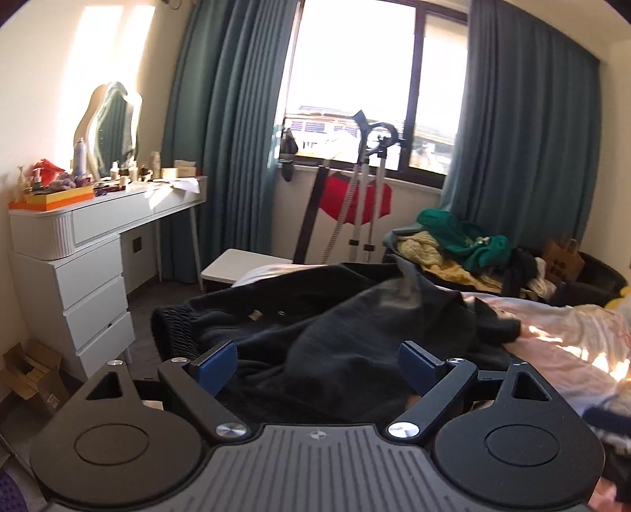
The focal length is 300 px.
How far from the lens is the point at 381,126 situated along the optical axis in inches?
44.06

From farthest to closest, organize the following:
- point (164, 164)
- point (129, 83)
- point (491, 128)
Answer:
point (164, 164) > point (491, 128) > point (129, 83)

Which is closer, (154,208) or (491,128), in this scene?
(154,208)

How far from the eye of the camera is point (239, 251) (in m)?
1.532

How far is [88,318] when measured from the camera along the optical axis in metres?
0.858

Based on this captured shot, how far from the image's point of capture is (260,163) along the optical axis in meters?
1.721

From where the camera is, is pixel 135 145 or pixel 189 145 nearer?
pixel 135 145

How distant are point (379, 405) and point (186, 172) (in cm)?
172.3

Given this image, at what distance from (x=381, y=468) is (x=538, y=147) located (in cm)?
222.1

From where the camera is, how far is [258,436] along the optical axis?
5.8 cm

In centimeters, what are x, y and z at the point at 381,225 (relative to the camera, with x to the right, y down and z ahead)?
(39.1, -32.0, 187.1)

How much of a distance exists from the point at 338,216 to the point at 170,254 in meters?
1.262

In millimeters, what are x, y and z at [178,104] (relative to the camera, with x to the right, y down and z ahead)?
(-964, -1155, 1597)

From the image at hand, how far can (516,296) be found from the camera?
1.292 metres

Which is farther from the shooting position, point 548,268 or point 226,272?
point 548,268

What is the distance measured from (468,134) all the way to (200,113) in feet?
5.604

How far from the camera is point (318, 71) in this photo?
172.4cm

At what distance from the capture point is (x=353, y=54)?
164.1 cm

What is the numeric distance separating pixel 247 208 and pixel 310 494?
1896 millimetres

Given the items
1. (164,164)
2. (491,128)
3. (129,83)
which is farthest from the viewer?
(164,164)

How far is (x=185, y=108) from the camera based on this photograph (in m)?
1.605

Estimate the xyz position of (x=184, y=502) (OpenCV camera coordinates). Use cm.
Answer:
(-2.4, 4.0, 3.7)

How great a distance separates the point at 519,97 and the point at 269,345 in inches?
83.25
